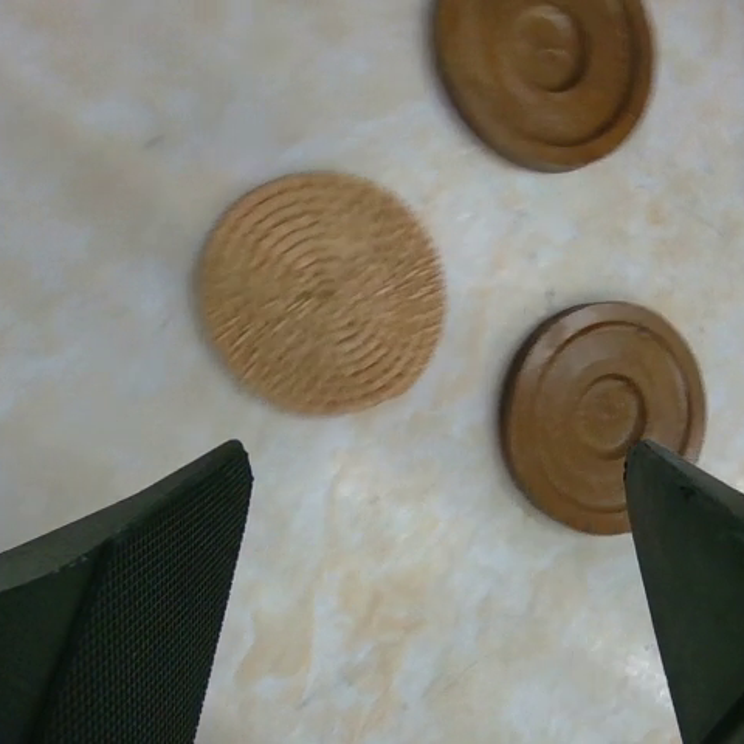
1. Would a move to the left bring the gripper in line with the tan coaster at (x=323, y=290)? True or false?
True
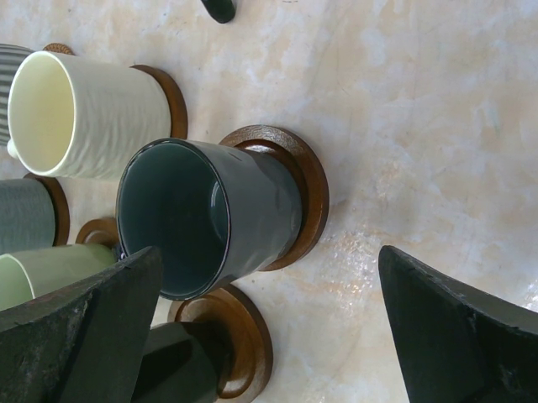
2. Would a move to the left bring the gripper in line with the brown coaster at (x=59, y=210)? True or false?
True
